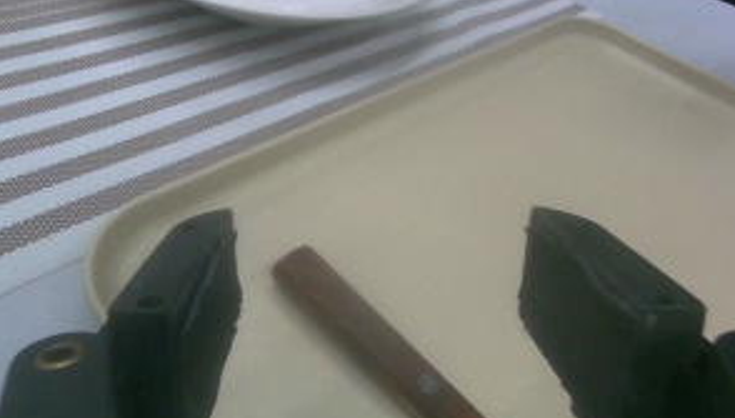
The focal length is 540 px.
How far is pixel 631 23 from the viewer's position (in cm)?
44.0

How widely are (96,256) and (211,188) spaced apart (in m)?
0.052

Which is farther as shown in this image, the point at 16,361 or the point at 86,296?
the point at 86,296

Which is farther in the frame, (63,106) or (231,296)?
(63,106)

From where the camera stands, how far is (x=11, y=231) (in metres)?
0.178

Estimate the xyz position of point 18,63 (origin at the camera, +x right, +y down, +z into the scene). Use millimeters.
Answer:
(-163, -68, 241)

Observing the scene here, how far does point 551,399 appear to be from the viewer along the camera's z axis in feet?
0.589

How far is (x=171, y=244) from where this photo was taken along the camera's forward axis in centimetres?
8.6

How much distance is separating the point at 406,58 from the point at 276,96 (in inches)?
3.67

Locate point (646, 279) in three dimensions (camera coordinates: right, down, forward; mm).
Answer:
(39, 10, 79)

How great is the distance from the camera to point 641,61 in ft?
1.246

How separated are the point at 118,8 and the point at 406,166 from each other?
187 mm

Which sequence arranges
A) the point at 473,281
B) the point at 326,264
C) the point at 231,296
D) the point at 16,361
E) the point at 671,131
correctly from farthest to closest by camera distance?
the point at 671,131 → the point at 473,281 → the point at 326,264 → the point at 231,296 → the point at 16,361

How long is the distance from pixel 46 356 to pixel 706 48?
498 mm

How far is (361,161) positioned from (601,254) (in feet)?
0.531

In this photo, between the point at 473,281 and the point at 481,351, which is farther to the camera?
the point at 473,281

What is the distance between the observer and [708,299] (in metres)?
0.230

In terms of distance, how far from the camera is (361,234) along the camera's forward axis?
0.692 feet

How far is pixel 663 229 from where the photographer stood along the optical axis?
0.258 metres

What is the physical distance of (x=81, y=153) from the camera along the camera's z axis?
211 millimetres

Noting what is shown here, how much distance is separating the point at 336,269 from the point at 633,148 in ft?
0.635

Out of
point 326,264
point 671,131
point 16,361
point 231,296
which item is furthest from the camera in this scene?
point 671,131

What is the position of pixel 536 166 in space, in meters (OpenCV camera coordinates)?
(0.081, -0.020, 0.270)
